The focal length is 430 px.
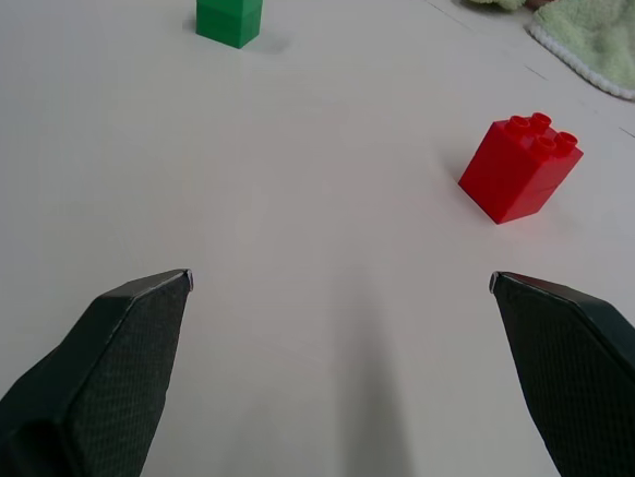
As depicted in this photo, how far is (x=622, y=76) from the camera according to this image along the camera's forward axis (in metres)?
0.375

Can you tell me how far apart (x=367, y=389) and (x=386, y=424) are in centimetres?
1.1

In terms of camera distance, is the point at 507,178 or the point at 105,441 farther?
the point at 507,178

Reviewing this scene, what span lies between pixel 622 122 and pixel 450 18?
0.175 m

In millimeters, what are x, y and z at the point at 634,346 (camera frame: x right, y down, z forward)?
(47, 16, 63)

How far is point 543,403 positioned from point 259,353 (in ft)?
0.253

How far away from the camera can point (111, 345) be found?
0.205ft

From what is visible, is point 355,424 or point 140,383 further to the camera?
point 355,424

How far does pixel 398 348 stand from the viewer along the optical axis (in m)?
0.141

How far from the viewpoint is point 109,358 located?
0.204ft

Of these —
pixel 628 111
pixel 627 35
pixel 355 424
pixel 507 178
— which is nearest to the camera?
pixel 355 424

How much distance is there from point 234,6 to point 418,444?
245 millimetres

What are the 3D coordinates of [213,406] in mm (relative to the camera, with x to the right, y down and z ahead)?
(-27, 43, 110)

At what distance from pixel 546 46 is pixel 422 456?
1.393 feet

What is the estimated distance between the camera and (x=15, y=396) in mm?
55

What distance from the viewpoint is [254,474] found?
103 mm

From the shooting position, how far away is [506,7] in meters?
0.439

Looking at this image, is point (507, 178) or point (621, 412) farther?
point (507, 178)

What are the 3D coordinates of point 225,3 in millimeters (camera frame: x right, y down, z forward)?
(-54, -137, 251)

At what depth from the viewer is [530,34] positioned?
0.424 m

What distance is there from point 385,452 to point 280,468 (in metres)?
0.030

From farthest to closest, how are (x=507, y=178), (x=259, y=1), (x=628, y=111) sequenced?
(x=628, y=111)
(x=259, y=1)
(x=507, y=178)

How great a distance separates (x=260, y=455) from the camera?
0.351 feet
